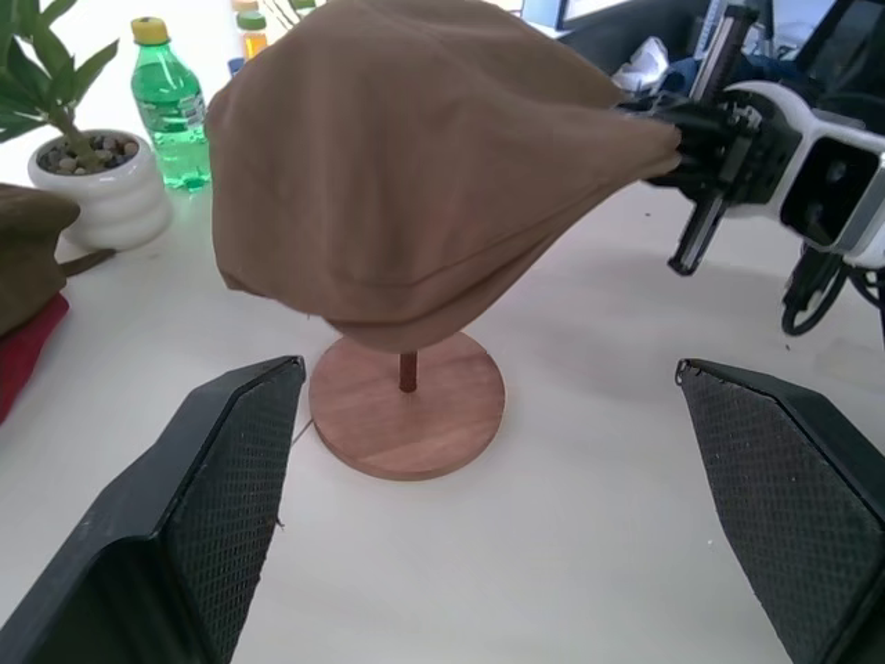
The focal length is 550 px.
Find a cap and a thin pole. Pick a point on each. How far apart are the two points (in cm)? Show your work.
Cap: at (148, 31), depth ≈ 46.9 cm
Thin pole: at (412, 386), depth ≈ 38.2 cm
Difference in the image plane ≈ 38.3 cm
Depth difference = 46.9 - 38.2 = 8.7 cm
Total distance = √(difference in the image plane² + depth difference²) = √(38.3² + 8.7²) = 39.3 cm
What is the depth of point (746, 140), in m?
0.243
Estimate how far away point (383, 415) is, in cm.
37.1
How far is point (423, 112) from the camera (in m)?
0.201
